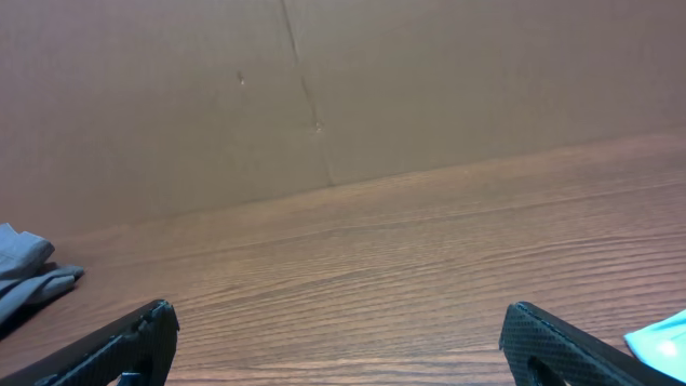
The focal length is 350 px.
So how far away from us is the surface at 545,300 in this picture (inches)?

12.5in

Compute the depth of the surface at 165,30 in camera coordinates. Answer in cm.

54.9cm

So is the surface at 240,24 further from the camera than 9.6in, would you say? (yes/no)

Yes

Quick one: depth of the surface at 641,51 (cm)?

51.4cm

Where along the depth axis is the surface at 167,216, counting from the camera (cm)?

70.9cm

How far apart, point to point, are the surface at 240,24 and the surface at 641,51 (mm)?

600mm

